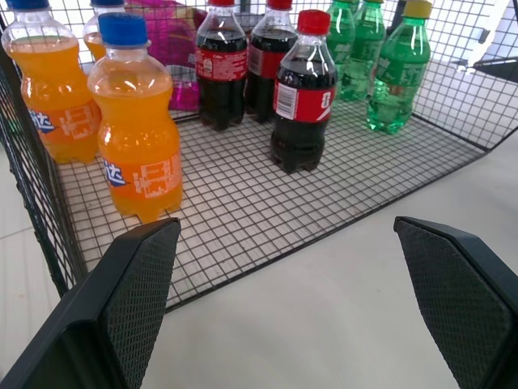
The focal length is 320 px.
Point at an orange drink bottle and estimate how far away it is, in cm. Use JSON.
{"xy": [130, 84], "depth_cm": 20.7}
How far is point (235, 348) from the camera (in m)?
0.194
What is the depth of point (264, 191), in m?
0.321
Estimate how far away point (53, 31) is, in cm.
26.1
